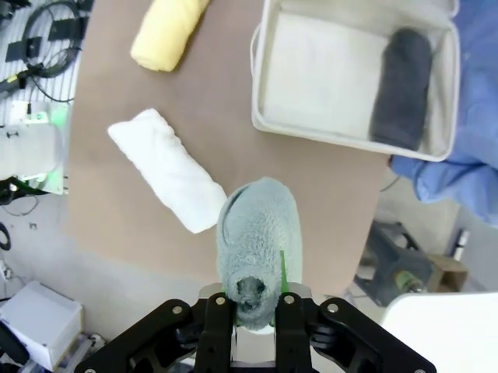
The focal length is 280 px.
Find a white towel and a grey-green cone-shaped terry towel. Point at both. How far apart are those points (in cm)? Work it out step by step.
White towel: pixel (180, 183), depth ≈ 41.0 cm
Grey-green cone-shaped terry towel: pixel (258, 223), depth ≈ 14.6 cm
Offset across the image ≈ 11.1 cm
Depth offset = 41.0 − 14.6 = 26.4 cm
Straight-line distance = √(offset across the image² + depth offset²) = √(11.1² + 26.4²) = 28.6 cm
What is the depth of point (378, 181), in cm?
48.1
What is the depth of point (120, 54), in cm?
42.9
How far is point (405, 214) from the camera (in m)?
1.44
